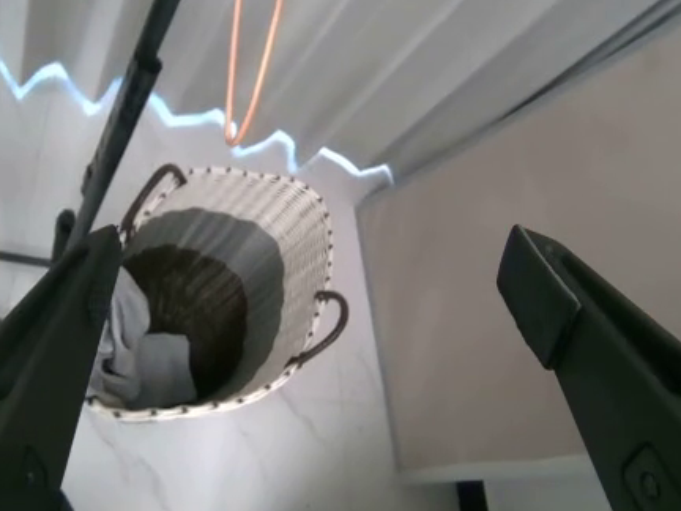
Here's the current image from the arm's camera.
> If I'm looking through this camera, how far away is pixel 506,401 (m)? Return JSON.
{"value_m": 1.17}
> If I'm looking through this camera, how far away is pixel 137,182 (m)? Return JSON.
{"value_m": 1.20}
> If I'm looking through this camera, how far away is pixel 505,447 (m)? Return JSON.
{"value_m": 1.15}
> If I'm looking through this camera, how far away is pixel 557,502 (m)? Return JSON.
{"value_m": 1.20}
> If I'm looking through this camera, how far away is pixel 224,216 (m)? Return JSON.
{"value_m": 0.96}
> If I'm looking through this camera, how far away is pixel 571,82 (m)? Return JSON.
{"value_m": 1.18}
